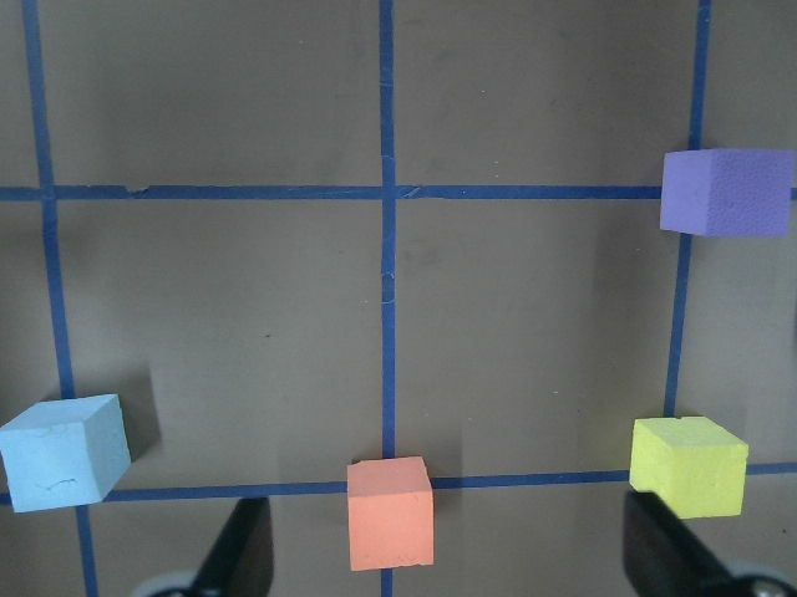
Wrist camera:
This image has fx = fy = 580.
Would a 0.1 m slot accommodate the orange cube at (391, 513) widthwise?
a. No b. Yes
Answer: b. Yes
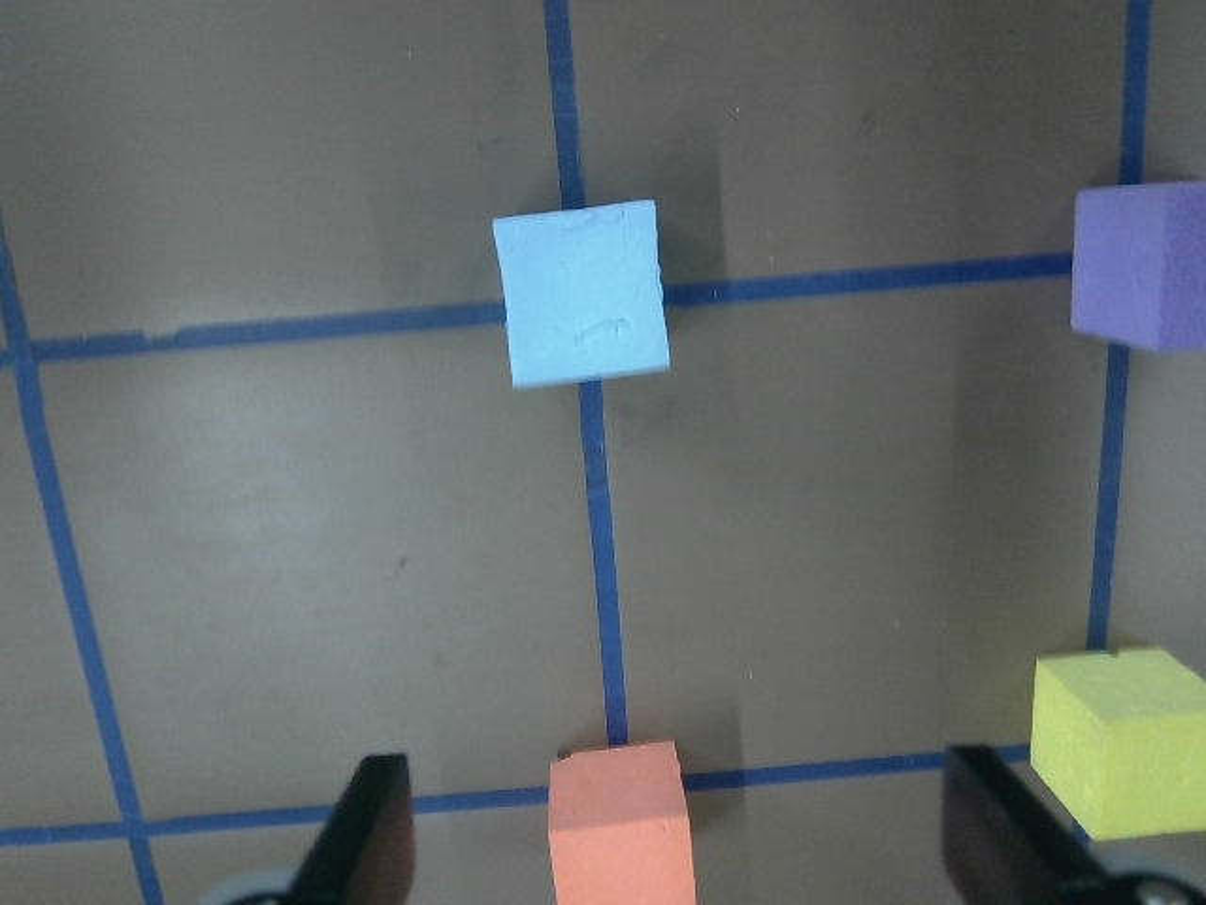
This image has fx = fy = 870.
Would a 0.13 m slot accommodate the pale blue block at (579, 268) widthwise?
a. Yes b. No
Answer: a. Yes
